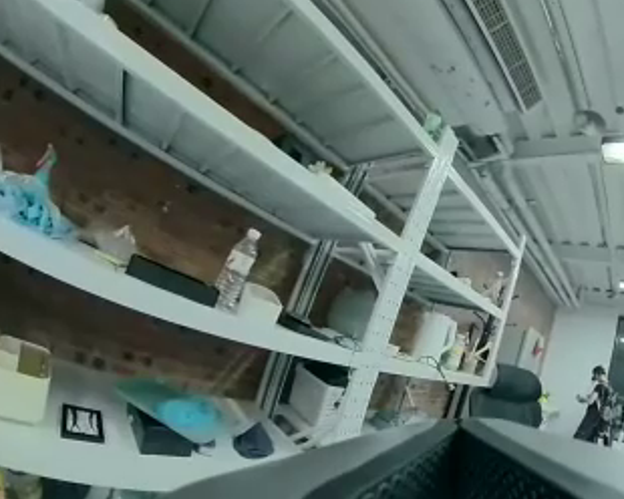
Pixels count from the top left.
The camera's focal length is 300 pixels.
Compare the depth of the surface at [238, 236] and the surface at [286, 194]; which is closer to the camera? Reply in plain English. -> Pretty sure it's the surface at [286, 194].
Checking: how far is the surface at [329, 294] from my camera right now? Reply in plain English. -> Approximately 1.60 metres.
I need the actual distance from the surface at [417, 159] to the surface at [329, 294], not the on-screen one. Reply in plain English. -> Around 0.81 metres.
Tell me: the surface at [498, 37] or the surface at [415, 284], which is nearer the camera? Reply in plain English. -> Pretty sure it's the surface at [498, 37].
